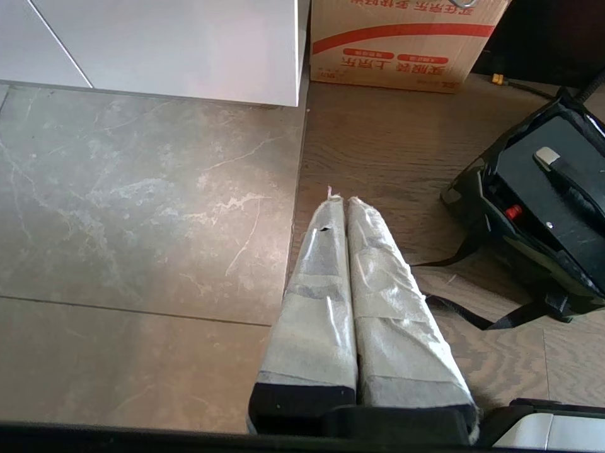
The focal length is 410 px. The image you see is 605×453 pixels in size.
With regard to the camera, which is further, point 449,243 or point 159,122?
point 159,122

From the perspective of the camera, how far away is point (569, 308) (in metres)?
0.59

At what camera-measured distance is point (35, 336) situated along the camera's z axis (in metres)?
0.65

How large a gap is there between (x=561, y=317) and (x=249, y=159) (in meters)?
0.61

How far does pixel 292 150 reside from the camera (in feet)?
2.55

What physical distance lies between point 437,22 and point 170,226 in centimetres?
56.7

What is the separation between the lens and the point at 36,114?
80.2cm

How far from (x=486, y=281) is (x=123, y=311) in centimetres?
61.6

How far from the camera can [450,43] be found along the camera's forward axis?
692 mm

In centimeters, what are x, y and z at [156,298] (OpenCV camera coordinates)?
(-24.2, 12.1, 67.3)

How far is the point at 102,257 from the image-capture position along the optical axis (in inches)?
27.45

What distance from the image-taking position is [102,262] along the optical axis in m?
0.69

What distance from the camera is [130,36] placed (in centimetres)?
56.8

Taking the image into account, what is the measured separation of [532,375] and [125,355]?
0.65 m

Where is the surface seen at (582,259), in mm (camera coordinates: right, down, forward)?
(392, 46, 551)

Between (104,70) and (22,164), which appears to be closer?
(104,70)

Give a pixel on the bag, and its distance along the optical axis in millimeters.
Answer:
(468, 188), 632 millimeters

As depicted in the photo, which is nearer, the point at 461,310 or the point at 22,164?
the point at 461,310
